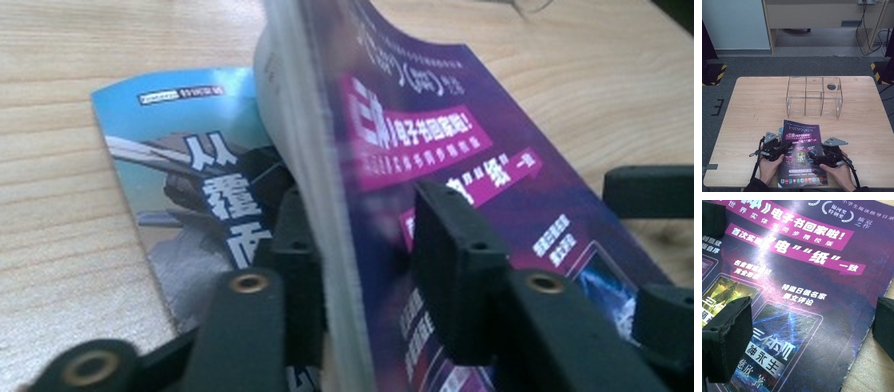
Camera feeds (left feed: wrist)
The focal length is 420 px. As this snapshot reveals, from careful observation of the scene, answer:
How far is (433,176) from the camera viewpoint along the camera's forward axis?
156 millimetres

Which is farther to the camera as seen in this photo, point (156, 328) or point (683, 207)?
point (683, 207)

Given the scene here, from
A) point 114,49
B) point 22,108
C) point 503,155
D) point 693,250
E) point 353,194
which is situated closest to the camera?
point 353,194

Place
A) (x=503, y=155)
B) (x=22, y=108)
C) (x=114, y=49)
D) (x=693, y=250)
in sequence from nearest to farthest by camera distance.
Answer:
(x=22, y=108)
(x=114, y=49)
(x=503, y=155)
(x=693, y=250)

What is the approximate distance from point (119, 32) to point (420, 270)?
14.1cm

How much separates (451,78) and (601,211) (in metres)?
0.090

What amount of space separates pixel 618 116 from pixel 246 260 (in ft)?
0.865

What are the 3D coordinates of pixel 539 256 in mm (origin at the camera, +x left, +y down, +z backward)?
(-69, 22, -155)

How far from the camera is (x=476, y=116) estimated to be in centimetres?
19.6

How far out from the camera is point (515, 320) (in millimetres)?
67

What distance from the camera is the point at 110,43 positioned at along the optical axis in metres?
0.149

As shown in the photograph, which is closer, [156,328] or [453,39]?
[156,328]

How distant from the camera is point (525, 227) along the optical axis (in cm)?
16.5

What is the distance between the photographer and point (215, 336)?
5.7 cm

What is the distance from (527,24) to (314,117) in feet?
0.890

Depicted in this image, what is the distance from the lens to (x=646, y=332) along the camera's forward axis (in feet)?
0.395

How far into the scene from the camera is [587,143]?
0.777ft

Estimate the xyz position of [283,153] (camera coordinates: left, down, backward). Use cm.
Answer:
(1.9, -1.3, -12.7)

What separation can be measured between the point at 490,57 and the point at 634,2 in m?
0.285

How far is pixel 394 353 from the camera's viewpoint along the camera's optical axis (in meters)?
0.087

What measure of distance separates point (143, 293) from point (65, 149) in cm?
5.2

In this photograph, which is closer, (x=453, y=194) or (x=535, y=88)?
(x=453, y=194)

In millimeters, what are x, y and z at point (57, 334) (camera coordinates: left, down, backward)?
(68, 33, -96)
